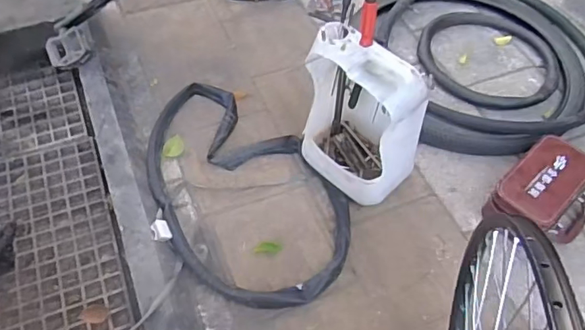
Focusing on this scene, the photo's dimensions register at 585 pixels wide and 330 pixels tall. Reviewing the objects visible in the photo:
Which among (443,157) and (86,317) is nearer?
(86,317)

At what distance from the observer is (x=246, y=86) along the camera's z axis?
128.4 cm

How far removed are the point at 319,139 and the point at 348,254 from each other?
28.7 centimetres

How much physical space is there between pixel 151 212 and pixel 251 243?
8.52 inches

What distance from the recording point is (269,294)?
947 mm

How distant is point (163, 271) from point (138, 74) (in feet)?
1.859

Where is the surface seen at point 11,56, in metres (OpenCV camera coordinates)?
(-0.753, -0.291, 1.363)

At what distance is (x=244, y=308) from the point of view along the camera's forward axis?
978 mm

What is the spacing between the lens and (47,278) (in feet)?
3.438

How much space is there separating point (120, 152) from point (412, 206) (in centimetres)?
65.3

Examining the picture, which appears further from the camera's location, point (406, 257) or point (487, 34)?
point (487, 34)

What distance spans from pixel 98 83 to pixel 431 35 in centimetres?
88.9

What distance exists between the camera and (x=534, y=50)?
4.541 ft

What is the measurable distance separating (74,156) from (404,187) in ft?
2.608

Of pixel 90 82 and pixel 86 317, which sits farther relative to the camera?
pixel 90 82

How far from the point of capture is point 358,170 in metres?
1.117

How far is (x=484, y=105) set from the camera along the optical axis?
4.271ft

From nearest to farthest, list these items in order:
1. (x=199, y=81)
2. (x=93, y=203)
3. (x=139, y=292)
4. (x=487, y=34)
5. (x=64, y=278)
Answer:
1. (x=139, y=292)
2. (x=64, y=278)
3. (x=93, y=203)
4. (x=199, y=81)
5. (x=487, y=34)

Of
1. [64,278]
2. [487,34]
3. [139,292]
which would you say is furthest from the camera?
[487,34]

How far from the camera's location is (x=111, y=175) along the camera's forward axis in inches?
42.29

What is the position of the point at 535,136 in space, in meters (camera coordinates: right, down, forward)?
(0.564, -0.065, 1.177)

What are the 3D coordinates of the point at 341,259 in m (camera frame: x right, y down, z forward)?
(0.097, 0.187, 1.006)

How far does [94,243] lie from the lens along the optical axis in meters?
1.103
